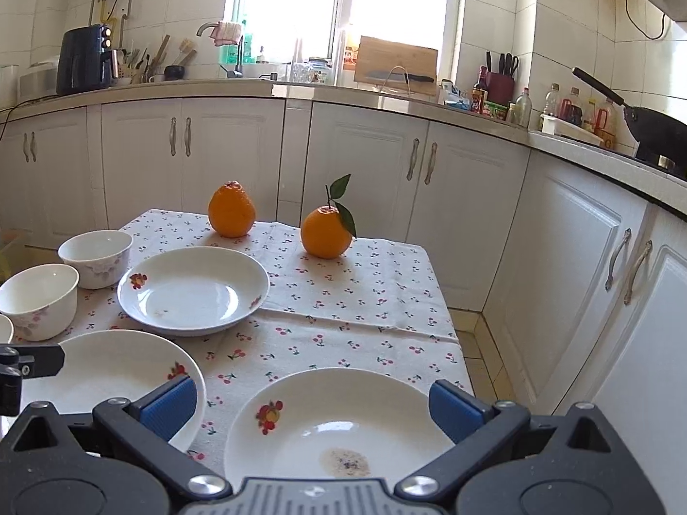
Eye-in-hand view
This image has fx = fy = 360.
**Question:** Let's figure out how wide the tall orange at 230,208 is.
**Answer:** Roughly 8.1 cm

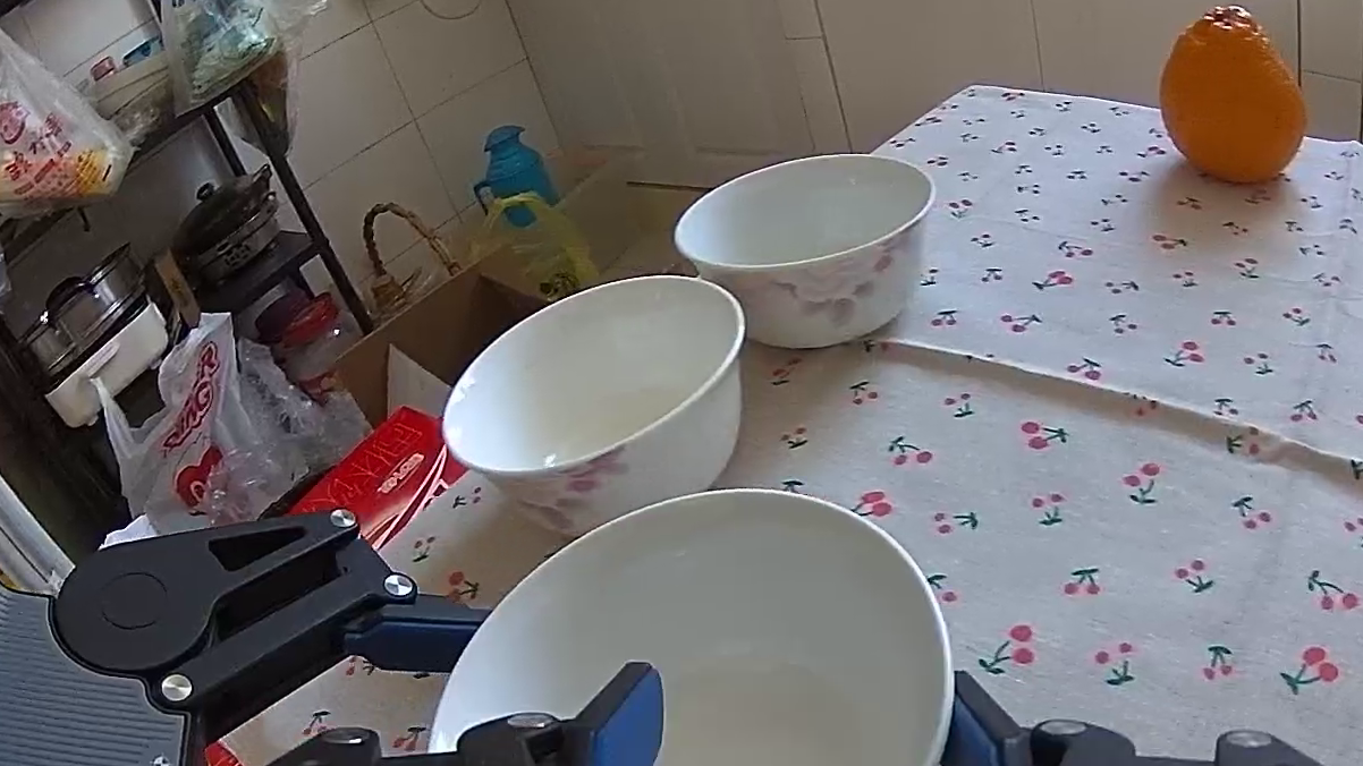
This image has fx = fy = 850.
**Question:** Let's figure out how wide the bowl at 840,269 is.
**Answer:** Roughly 10.1 cm

